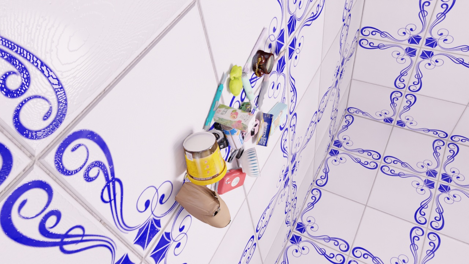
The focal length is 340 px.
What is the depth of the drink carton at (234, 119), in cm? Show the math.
Edges: (215, 111), (254, 124)
Actual size parallel to the image plane ~ 12.8 cm
Apparent size = sqrt((254 - 215)**2 + (124 - 111)**2) = 41 px
Depth = focal length * actual size / apparent size = 340 * 12.8 / 41 = 106.1 cm
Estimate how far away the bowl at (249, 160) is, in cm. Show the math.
Edges: (248, 148), (254, 177)
Actual size parallel to the image plane ~ 11.4 cm
Apparent size = sqrt((254 - 248)**2 + (177 - 148)**2) = 30 px
Depth = focal length * actual size / apparent size = 340 * 11.4 / 30 = 129.2 cm
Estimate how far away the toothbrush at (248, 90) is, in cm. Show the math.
Edges: (242, 72), (253, 108)
Actual size parallel to the image plane ~ 13.5 cm
Apparent size = sqrt((253 - 242)**2 + (108 - 72)**2) = 38 px
Depth = focal length * actual size / apparent size = 340 * 13.5 / 38 = 120.8 cm
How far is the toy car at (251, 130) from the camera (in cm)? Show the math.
Edges: (259, 121), (244, 141)
Actual size parallel to the image plane ~ 10.1 cm
Apparent size = sqrt((259 - 244)**2 + (141 - 121)**2) = 25 px
Depth = focal length * actual size / apparent size = 340 * 10.1 / 25 = 137.4 cm
